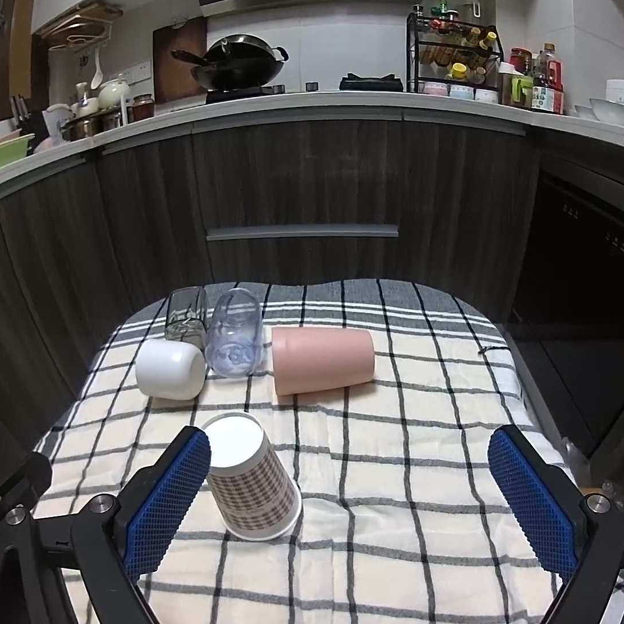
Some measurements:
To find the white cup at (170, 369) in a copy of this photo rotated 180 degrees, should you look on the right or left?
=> right
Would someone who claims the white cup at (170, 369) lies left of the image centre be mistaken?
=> no
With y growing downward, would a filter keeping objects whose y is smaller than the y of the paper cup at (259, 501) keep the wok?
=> yes
